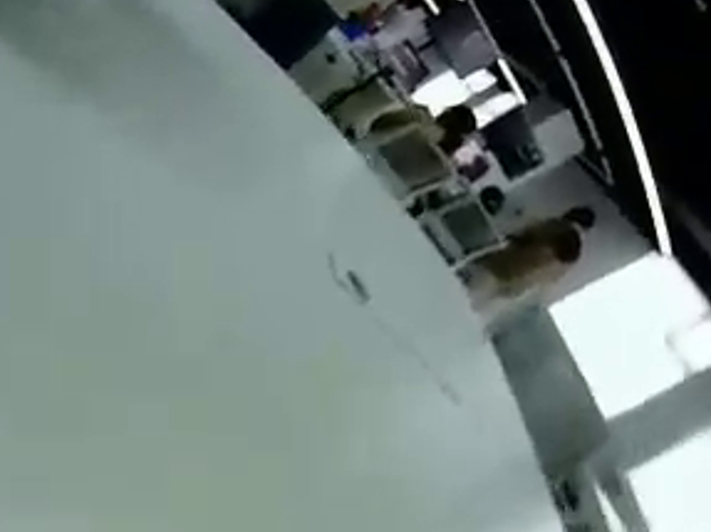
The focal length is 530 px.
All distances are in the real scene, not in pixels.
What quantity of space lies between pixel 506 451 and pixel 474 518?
320 mm

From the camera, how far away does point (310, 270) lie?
0.483 m

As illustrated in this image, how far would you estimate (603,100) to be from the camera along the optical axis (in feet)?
16.217

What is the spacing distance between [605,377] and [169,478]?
5.357 m

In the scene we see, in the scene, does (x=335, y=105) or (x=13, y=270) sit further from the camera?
(x=335, y=105)

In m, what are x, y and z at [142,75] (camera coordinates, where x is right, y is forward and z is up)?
(-0.182, 0.419, 0.180)

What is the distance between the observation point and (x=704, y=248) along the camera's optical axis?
4.034 m

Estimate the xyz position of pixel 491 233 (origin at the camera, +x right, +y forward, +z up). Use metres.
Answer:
(0.869, 3.330, 0.232)

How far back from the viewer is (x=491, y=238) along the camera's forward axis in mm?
3354

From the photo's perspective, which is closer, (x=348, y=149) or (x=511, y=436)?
(x=511, y=436)

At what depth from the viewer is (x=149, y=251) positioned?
0.290 meters

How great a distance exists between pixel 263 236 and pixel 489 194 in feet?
10.511

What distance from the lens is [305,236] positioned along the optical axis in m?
0.528

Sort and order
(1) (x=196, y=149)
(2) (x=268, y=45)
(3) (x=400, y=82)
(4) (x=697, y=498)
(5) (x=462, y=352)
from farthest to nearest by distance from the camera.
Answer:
(4) (x=697, y=498) > (3) (x=400, y=82) > (2) (x=268, y=45) > (5) (x=462, y=352) > (1) (x=196, y=149)

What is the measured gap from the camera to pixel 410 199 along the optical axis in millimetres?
2960

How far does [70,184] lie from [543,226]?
11.878ft

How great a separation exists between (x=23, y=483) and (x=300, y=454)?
0.182 meters

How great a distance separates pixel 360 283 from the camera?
1.940 ft

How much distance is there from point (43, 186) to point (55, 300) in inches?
2.86

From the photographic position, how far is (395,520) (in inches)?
13.61

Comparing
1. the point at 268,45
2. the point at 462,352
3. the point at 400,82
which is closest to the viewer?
the point at 462,352

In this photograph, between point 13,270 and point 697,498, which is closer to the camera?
point 13,270

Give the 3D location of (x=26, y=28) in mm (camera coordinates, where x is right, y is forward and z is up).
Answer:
(-230, 301, 194)
